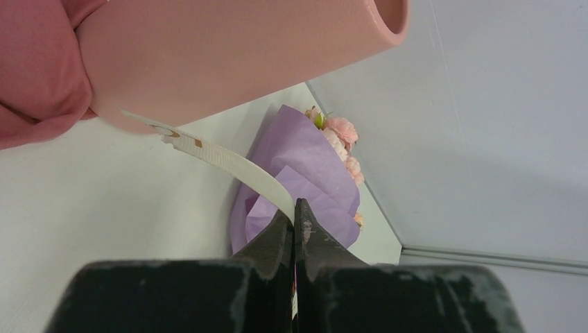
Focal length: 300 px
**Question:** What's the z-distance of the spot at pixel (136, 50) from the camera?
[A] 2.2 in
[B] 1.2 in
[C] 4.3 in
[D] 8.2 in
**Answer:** [D]

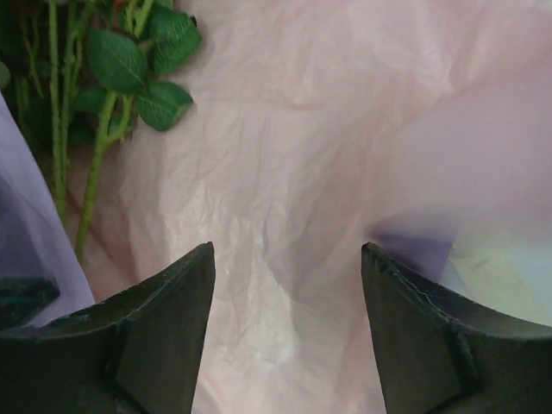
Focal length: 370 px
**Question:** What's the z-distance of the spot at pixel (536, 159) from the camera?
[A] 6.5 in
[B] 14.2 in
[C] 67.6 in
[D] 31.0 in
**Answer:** [A]

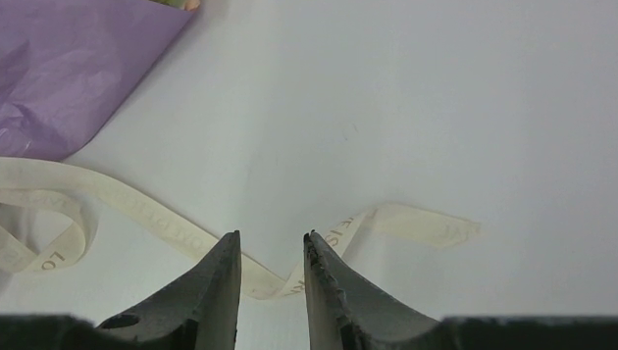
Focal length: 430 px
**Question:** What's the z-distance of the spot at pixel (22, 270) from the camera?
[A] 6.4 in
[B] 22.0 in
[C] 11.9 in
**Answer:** [C]

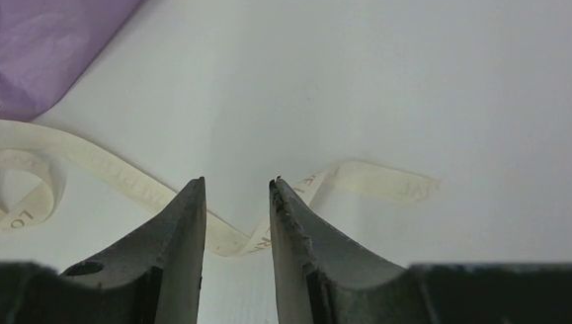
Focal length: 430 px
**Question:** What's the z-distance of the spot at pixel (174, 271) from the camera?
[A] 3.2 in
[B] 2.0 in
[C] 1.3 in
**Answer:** [A]

